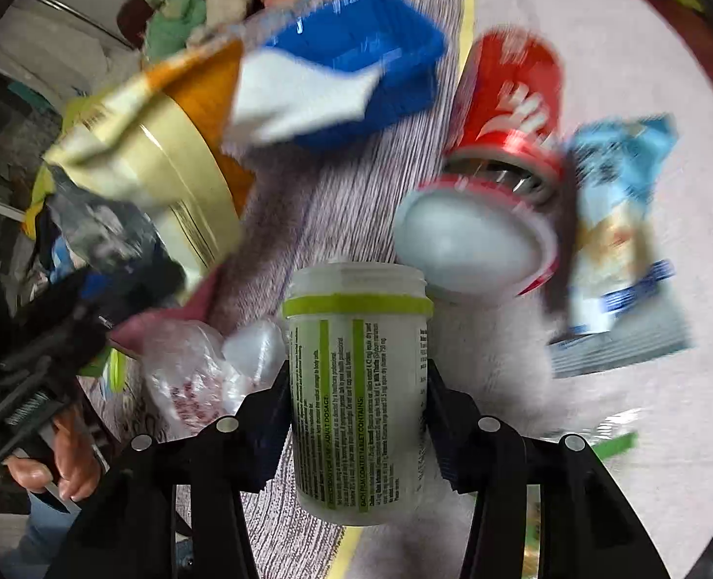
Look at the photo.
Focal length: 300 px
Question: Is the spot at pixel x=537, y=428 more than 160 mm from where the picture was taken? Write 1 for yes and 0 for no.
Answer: 0

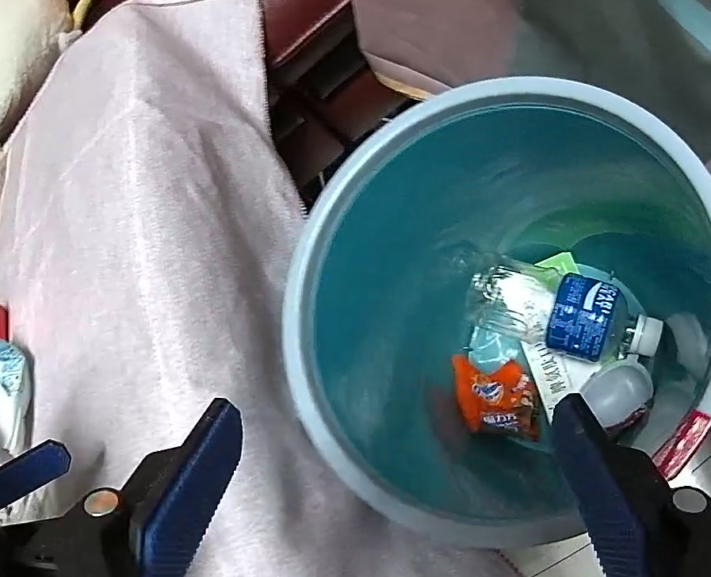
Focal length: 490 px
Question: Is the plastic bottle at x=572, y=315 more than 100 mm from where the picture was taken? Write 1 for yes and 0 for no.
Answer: 1

